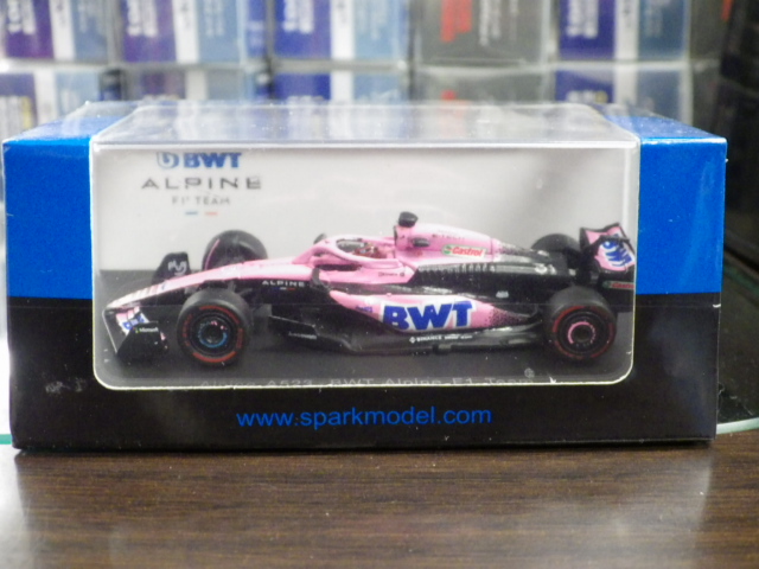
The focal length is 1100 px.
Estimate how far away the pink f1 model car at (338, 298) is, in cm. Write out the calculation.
Opposite edges: (107, 304), (628, 295)
Actual size ≈ 8.6 cm
Size in pixels = √((628 - 107)² + (304 - 295)²) = 521 px
Depth = focal length · actual size / size in pixels = 1100 · 8.6 / 521 = 18.2 cm
